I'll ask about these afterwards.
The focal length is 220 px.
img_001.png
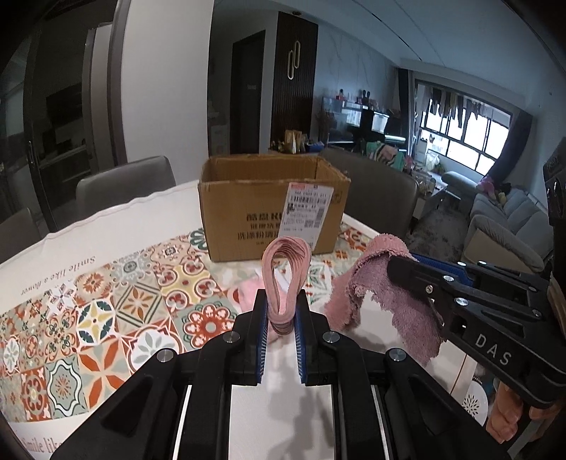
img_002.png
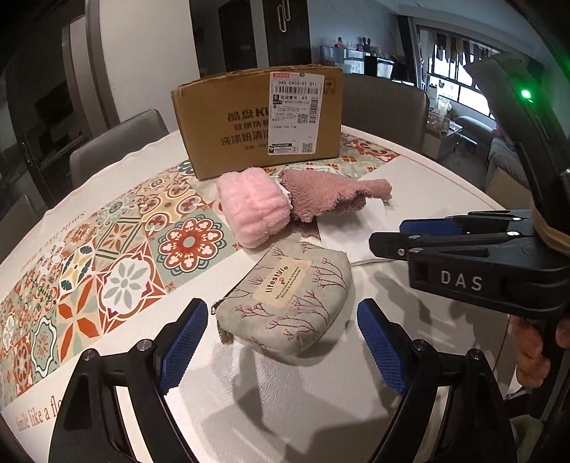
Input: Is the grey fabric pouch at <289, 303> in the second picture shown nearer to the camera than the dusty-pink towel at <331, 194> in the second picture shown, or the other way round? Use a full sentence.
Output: Of the dusty-pink towel at <331, 194> in the second picture shown and the grey fabric pouch at <289, 303> in the second picture shown, the camera is closer to the grey fabric pouch.
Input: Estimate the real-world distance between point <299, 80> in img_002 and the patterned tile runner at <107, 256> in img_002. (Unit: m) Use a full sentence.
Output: The distance separating point <299, 80> in img_002 and the patterned tile runner at <107, 256> in img_002 is roughly 0.3 metres.
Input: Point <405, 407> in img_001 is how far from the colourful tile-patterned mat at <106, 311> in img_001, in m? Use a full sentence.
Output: The actual distance between the colourful tile-patterned mat at <106, 311> in img_001 and point <405, 407> in img_001 is close to 0.4 metres.
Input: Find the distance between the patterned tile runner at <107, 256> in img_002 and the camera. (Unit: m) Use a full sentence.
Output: The camera sees the patterned tile runner at <107, 256> in img_002 at a depth of 0.2 metres.
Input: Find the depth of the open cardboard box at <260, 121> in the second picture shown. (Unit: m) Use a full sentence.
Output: From where the picture was taken, the open cardboard box at <260, 121> in the second picture shown is about 0.3 metres away.
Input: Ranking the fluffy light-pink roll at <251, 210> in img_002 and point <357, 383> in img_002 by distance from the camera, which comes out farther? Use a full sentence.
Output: Of the two, the fluffy light-pink roll at <251, 210> in img_002 and point <357, 383> in img_002, the farther is the fluffy light-pink roll at <251, 210> in img_002.
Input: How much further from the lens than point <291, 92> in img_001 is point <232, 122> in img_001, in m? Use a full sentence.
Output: Behind point <291, 92> in img_001, at a greater camera distance, sits point <232, 122> in img_001, by 0.9 metres.
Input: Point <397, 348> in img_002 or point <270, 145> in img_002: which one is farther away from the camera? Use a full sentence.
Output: Of point <397, 348> in img_002 and point <270, 145> in img_002, the camera is farther from point <270, 145> in img_002.
